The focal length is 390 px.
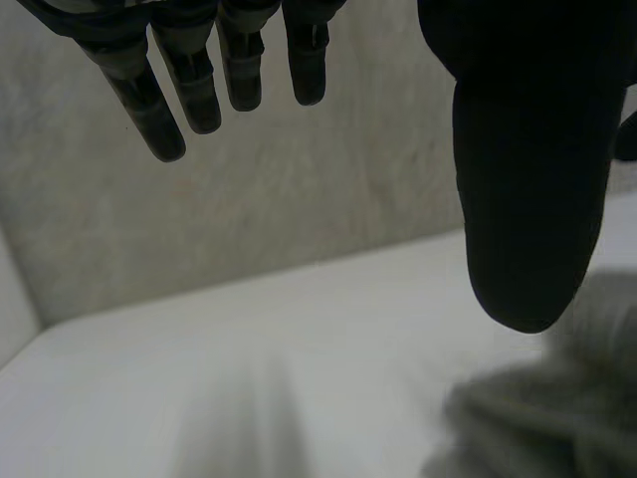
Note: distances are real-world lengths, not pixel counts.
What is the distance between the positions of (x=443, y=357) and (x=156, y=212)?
0.489 m

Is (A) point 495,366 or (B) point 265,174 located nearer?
(A) point 495,366

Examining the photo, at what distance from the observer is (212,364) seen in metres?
0.418

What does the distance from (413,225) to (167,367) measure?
0.478 m

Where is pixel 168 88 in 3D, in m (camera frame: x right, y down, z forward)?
(-0.228, -0.234, 0.588)

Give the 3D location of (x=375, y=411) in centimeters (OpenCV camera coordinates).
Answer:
(4.4, 13.2, 30.3)

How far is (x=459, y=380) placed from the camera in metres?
0.320

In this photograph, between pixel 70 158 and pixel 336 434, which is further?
pixel 70 158

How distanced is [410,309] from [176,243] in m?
0.397

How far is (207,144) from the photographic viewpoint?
62.0 cm

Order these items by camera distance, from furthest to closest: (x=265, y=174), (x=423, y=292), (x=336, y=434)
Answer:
(x=265, y=174) > (x=423, y=292) > (x=336, y=434)

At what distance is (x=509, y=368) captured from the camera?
32.4cm

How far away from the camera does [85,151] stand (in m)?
0.590

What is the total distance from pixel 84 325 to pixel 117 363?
196mm

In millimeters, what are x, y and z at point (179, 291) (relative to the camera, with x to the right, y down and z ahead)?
(-238, 83, 663)

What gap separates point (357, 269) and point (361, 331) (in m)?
0.208

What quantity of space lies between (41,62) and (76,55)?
0.158 feet

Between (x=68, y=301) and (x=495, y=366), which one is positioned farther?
(x=68, y=301)

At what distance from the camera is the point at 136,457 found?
0.300 metres

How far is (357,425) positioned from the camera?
0.293m

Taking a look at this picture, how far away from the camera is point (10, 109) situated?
56.0 cm

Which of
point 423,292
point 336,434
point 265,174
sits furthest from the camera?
point 265,174

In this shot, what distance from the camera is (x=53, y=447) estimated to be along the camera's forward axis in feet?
1.087
